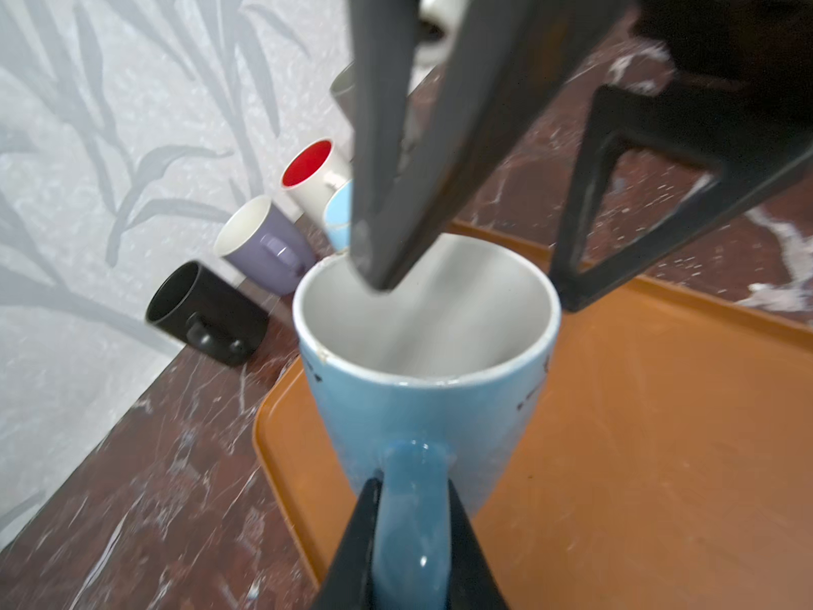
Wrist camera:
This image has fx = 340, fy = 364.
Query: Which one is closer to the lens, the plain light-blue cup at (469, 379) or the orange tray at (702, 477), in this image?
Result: Pretty sure it's the plain light-blue cup.
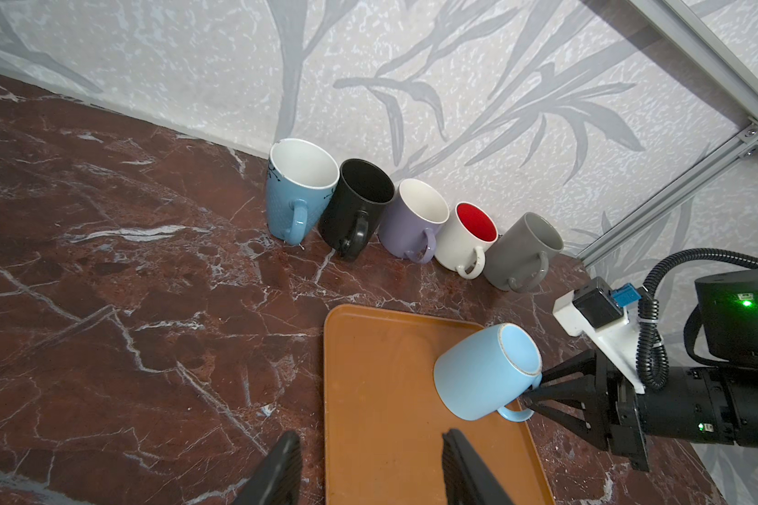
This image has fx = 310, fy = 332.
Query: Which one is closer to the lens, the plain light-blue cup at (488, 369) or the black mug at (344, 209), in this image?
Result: Pretty sure it's the plain light-blue cup.
